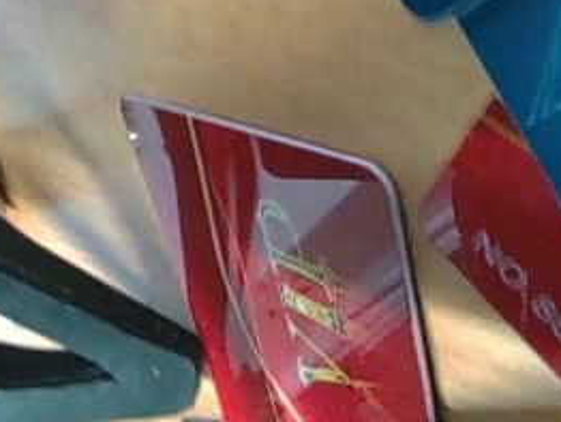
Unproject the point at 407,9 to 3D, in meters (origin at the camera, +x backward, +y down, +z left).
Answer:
(-0.062, -0.015, -0.009)

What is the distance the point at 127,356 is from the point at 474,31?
94 millimetres

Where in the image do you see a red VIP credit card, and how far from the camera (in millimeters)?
(315, 328), 105 millimeters

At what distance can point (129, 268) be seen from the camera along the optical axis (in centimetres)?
15.2

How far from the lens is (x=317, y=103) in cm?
8.4

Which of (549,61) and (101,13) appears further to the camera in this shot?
(101,13)

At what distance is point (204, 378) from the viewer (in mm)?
143

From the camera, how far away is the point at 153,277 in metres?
0.144

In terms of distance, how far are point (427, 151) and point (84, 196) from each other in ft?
0.302

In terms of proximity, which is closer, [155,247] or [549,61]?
[549,61]

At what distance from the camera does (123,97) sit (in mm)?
119

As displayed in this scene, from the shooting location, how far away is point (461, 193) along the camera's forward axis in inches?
2.89

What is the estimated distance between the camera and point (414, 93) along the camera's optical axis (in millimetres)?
72

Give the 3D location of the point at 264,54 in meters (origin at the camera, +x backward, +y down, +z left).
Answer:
(-0.087, -0.016, 0.002)

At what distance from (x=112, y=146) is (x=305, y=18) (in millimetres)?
60

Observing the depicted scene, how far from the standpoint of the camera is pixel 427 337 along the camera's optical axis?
0.088 metres

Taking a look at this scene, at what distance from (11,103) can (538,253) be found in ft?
0.391
